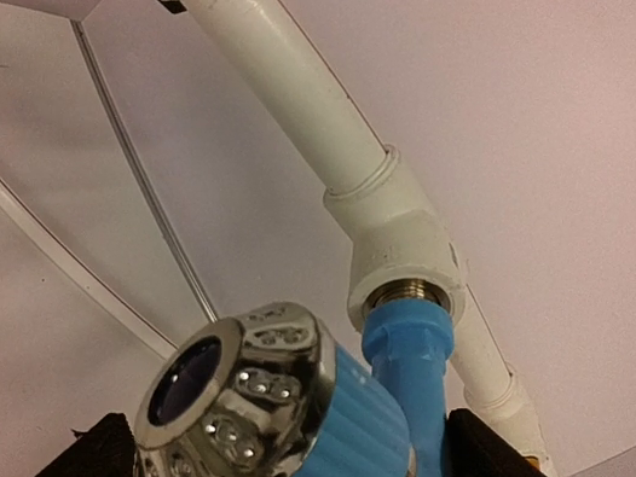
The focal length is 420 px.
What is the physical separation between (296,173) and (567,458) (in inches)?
25.15

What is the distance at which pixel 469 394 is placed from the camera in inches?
7.99

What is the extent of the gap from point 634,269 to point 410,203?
1.749ft

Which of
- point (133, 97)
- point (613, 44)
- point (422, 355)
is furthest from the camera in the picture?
point (133, 97)

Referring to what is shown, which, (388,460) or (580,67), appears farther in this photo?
(580,67)

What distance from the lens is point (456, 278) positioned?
0.126 m

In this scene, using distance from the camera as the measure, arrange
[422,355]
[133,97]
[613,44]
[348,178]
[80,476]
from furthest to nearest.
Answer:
[133,97]
[613,44]
[348,178]
[422,355]
[80,476]

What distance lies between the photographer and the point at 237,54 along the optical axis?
115 mm

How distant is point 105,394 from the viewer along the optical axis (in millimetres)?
406

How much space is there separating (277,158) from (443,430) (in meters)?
0.541

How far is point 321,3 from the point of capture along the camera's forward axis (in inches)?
21.18

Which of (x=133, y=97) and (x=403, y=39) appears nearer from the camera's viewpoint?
(x=403, y=39)

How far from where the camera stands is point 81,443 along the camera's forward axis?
2.84 inches

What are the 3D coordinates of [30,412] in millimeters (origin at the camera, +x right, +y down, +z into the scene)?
(-277, 174, 315)

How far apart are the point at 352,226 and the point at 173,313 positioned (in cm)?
49.1

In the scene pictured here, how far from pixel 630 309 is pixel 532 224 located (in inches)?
8.09

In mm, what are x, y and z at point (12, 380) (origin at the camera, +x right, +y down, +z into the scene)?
(-294, 143, 314)

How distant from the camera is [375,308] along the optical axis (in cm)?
12.2

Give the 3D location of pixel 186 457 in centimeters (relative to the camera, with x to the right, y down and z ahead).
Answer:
(-2.5, 4.2, 7.0)

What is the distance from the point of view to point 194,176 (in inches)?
25.44

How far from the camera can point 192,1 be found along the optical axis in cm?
10.6

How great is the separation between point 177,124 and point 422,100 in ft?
1.276

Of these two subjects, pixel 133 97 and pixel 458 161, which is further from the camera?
pixel 133 97
